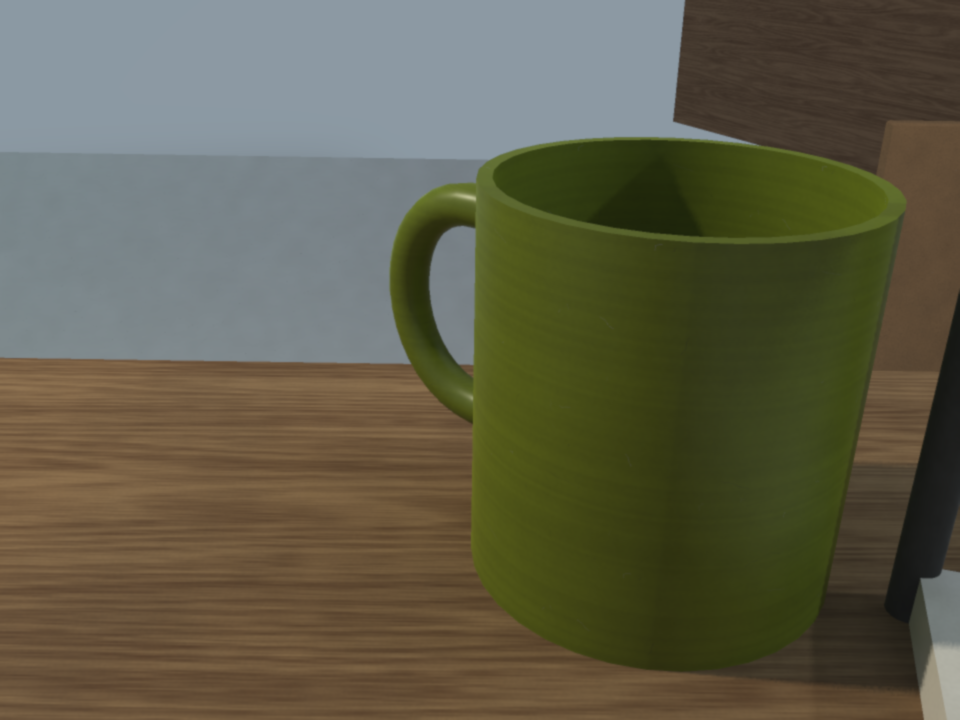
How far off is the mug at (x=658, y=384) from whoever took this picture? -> about 15.7 cm
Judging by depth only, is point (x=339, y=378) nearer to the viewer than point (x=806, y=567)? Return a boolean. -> false
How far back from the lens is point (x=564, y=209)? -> about 21.5 cm
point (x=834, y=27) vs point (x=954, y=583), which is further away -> point (x=834, y=27)
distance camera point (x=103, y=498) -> about 23.1 cm
